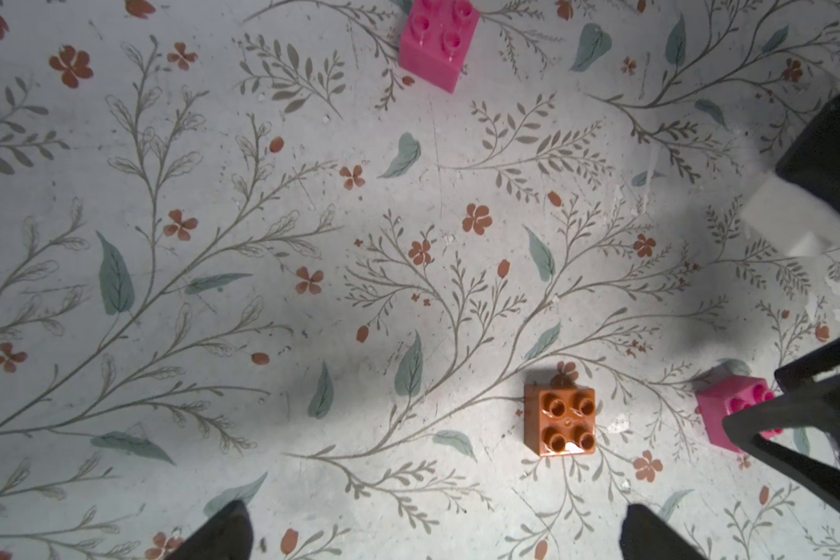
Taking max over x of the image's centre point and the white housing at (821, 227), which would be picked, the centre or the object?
The object
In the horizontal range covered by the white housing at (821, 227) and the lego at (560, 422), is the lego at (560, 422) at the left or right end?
Left
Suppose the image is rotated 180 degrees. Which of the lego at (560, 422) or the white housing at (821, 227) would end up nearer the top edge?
The lego
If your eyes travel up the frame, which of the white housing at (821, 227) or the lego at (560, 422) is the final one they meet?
The white housing
